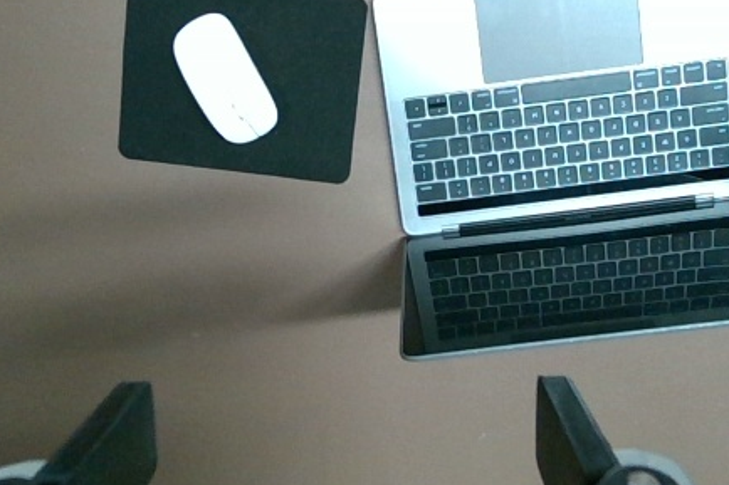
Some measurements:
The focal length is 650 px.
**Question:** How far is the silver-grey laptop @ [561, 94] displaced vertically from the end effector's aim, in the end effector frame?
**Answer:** up by 2.9 inches

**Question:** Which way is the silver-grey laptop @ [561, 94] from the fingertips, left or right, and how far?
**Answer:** right by 6.1 inches

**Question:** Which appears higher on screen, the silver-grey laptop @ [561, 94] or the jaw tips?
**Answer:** the silver-grey laptop @ [561, 94]

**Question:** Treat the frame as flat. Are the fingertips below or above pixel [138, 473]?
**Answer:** above

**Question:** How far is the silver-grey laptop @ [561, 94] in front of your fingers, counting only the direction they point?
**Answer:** 15.5 inches

